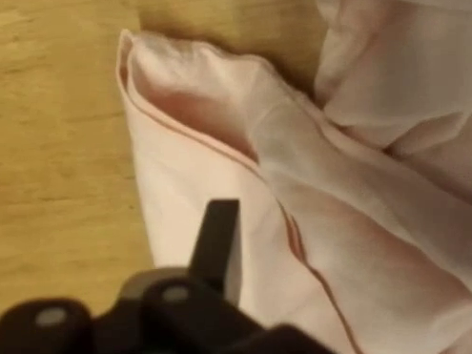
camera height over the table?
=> 207 millimeters
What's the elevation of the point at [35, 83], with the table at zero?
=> 0 millimeters
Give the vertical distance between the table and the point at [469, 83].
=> 42 millimeters
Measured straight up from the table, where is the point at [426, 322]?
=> 52 millimeters
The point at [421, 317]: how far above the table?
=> 52 millimeters
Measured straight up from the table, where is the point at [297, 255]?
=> 38 millimeters
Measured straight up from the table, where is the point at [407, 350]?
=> 53 millimeters
